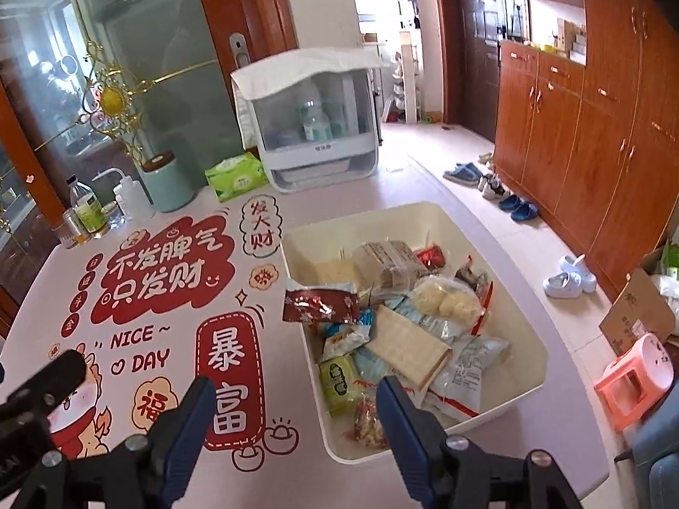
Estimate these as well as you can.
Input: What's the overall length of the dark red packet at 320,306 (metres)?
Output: 0.078
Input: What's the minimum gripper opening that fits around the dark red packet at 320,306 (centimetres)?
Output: 3.6
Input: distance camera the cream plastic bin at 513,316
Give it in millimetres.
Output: 275
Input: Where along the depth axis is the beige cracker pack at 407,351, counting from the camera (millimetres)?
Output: 298
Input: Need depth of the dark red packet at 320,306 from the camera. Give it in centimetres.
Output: 31.1
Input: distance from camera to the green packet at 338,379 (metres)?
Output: 0.323
